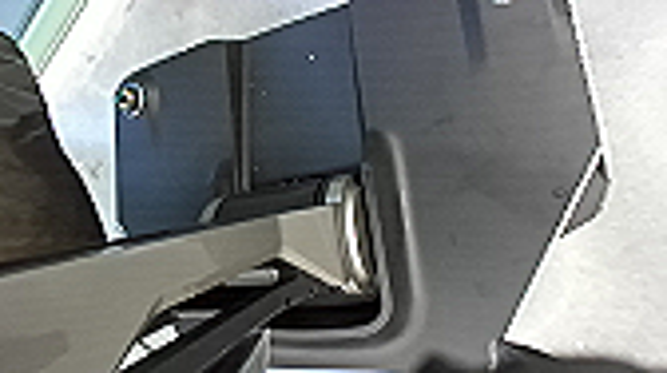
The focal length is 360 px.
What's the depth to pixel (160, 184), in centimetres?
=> 55.4 cm
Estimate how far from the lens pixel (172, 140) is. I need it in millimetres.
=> 551 mm
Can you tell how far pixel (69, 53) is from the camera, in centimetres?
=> 91.4 cm
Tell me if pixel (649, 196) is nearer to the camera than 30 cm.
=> no
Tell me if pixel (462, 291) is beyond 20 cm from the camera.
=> yes
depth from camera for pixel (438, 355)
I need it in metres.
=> 0.365 m
